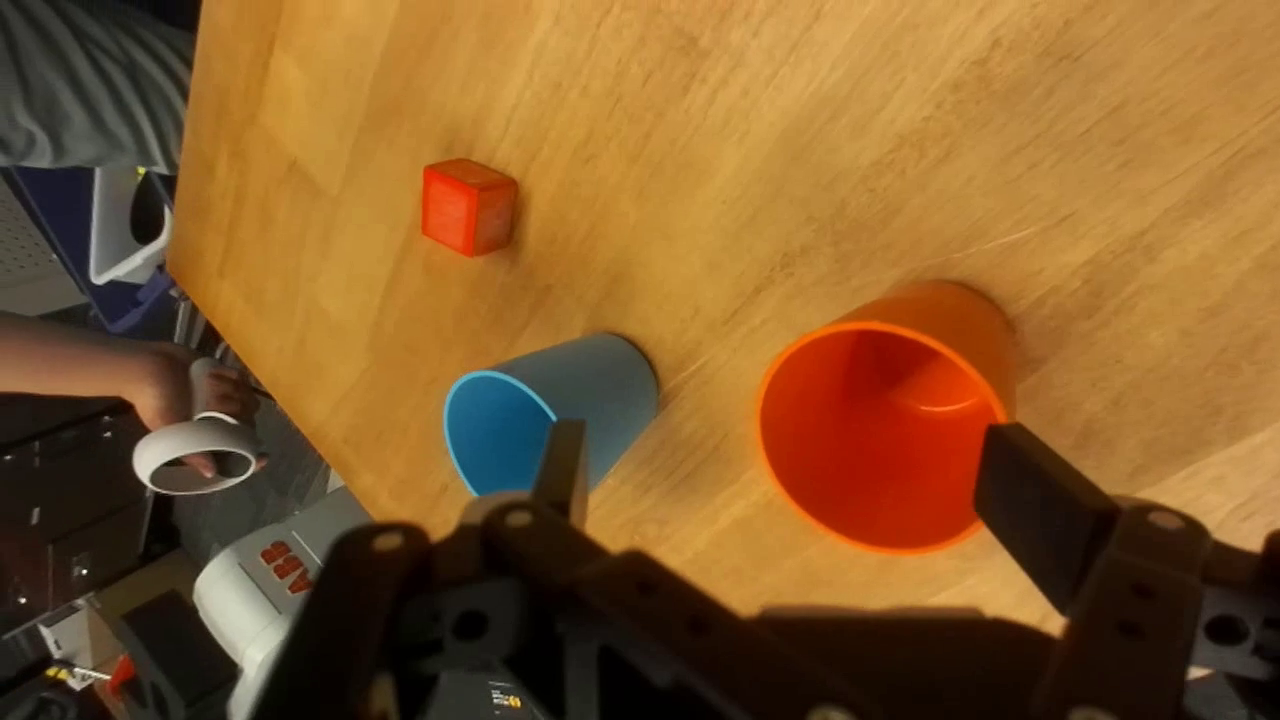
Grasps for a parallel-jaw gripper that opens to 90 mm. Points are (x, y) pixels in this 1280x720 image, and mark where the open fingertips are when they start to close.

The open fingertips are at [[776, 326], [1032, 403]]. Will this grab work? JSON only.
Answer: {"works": true}

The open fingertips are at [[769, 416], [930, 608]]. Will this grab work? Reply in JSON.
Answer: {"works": false, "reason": "slips"}

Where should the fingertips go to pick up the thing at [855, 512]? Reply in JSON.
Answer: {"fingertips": [[778, 334], [1018, 492]]}

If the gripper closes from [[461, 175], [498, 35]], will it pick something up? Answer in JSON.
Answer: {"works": false, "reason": "finger_hits_object"}

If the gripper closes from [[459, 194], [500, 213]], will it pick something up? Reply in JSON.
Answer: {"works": false, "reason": "too_narrow"}

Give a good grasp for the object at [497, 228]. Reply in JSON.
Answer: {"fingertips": [[455, 134], [517, 258]]}

